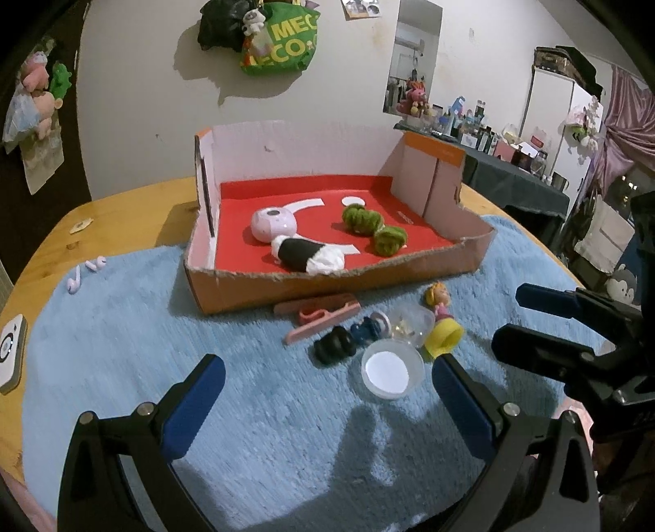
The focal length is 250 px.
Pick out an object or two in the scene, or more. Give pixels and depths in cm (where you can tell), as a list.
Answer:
- black-and-white roll (307, 254): 19.4 cm
- cluttered dark table (511, 172): 83.6 cm
- open cardboard box (336, 282): 17.0 cm
- clear lid (390, 368)
- blue towel (122, 348): 13.7 cm
- round wooden table (122, 204): 32.1 cm

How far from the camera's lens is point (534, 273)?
26.8cm

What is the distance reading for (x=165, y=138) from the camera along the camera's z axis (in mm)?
929

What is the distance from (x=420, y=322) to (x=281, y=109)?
1.281 meters

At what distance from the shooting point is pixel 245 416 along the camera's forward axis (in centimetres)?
12.5

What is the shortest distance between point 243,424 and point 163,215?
0.306 m

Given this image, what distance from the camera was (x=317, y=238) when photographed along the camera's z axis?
0.257 m

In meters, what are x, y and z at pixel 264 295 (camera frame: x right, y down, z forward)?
(-0.042, 0.007, 0.162)

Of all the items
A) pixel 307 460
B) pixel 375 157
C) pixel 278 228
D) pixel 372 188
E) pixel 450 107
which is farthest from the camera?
pixel 450 107

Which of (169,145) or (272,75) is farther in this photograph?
(169,145)

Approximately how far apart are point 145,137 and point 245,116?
55.7 centimetres

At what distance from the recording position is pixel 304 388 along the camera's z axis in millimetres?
143

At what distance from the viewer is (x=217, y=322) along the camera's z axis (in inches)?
6.69

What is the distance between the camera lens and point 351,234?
0.880 feet

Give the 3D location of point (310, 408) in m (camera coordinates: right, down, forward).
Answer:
(-0.010, 0.073, 0.134)

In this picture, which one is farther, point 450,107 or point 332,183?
point 450,107

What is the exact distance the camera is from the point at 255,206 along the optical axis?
30.2 centimetres

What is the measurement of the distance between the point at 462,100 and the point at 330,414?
1.821 metres
